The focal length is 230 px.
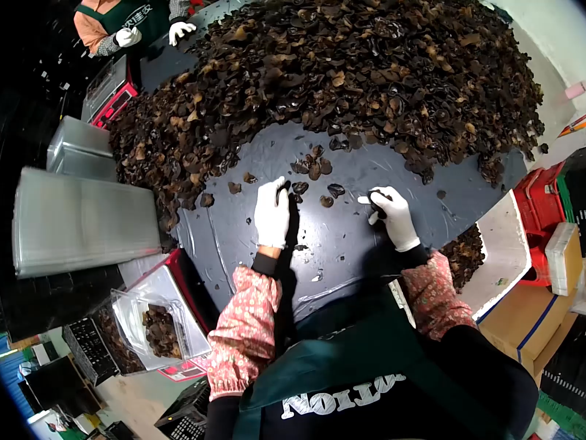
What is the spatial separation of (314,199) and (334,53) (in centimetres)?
32.7

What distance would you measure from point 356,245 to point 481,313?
61.2cm

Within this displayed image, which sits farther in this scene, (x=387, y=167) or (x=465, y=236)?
(x=465, y=236)

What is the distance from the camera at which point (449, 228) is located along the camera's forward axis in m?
0.46

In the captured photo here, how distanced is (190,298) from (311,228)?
0.32m

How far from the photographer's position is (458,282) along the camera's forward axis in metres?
0.73

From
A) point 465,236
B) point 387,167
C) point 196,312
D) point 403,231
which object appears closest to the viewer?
point 403,231

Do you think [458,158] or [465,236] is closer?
[458,158]

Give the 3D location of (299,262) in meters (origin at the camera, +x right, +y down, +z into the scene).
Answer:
(0.014, 0.094, 0.497)

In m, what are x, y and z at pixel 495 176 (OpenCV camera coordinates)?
(0.545, -0.129, 0.415)

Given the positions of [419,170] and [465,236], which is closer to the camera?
[419,170]

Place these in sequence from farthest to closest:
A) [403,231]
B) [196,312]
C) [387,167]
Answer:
[387,167] → [196,312] → [403,231]

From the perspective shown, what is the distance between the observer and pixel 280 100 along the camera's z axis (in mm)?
461

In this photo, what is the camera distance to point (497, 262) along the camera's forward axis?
29.22 inches

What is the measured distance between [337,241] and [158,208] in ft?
1.58

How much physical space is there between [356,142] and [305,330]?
428 millimetres

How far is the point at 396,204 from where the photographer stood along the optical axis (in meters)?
0.41

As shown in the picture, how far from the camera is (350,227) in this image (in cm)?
48.7

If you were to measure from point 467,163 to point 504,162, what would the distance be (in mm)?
157

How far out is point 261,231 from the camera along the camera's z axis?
0.42 m

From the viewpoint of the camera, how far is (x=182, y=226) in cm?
54.3

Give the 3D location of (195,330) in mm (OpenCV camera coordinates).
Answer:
(-221, 239, 420)

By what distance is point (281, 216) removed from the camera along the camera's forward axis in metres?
0.41
